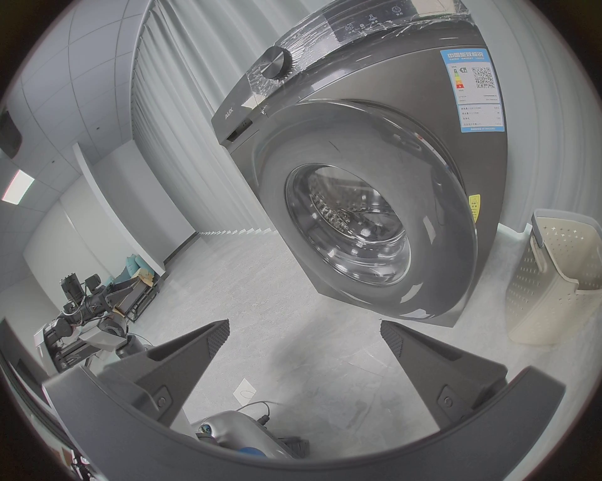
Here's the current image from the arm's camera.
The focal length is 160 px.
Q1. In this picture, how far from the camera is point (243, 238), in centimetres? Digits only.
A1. 188.4

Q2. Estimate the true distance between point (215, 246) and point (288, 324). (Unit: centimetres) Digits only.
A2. 184.0

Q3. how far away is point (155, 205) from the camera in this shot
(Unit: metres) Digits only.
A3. 2.684

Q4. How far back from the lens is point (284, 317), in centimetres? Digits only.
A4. 77.9

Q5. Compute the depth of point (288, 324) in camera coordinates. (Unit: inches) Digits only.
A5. 29.0

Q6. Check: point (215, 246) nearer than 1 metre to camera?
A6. No

